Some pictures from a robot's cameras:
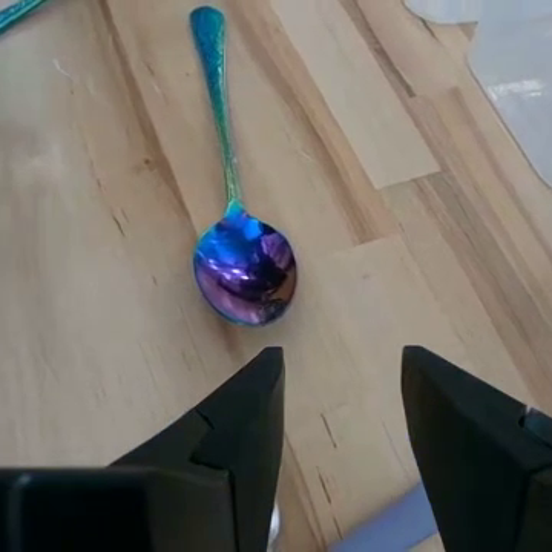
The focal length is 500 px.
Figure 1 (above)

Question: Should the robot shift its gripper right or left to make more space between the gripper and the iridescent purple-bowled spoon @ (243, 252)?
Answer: right

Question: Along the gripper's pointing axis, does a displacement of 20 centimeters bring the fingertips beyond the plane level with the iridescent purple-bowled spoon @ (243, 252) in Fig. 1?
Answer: yes

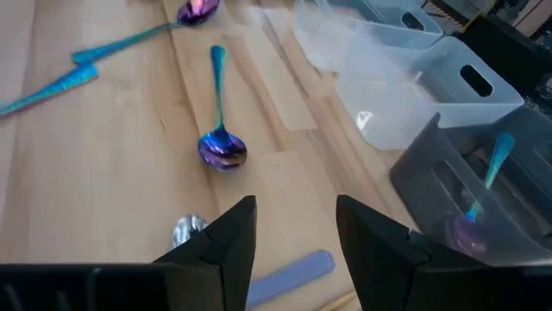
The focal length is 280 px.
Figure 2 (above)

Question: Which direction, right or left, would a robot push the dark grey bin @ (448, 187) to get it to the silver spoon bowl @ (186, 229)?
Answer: left

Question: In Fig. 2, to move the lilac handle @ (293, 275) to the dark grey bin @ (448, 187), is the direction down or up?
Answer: up

